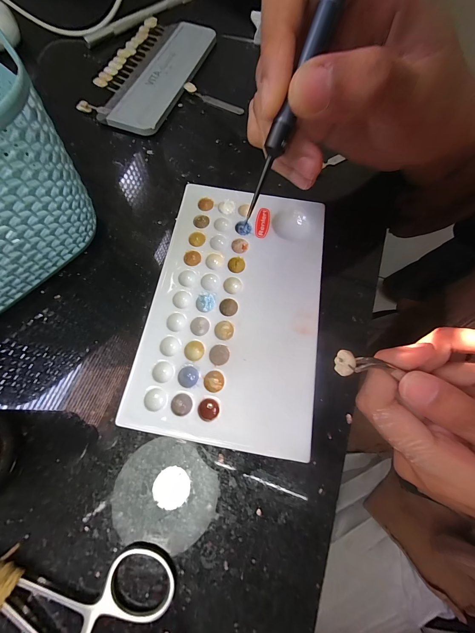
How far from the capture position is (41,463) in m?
0.127

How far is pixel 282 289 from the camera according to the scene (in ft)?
0.498

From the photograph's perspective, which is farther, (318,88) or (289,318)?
(289,318)

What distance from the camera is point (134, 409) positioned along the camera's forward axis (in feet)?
0.414

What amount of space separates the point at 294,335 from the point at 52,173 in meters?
0.141

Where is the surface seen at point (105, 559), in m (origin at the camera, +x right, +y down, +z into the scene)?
(-0.058, 0.107, 0.114)

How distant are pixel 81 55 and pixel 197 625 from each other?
1.386 feet

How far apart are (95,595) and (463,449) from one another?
16.8 centimetres

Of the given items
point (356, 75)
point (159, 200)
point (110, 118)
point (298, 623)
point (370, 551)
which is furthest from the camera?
point (370, 551)

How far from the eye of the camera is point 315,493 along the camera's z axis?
0.125m

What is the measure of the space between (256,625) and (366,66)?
0.215m

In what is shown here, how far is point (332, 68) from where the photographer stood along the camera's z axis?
8.8cm

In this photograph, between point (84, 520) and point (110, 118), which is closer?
point (84, 520)

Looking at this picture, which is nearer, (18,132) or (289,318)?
(18,132)

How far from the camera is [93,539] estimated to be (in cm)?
11.6

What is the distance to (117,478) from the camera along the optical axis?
0.409 ft

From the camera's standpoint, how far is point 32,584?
10.8cm

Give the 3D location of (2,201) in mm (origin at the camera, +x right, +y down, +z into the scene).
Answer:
(-98, -48, 108)

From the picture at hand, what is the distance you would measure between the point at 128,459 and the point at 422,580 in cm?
31.6

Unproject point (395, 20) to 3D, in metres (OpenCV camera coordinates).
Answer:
(0.059, -0.111, 0.097)

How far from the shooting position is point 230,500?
0.123m

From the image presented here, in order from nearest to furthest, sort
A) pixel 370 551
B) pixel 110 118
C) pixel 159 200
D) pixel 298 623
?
pixel 298 623 → pixel 159 200 → pixel 110 118 → pixel 370 551

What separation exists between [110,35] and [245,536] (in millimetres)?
419
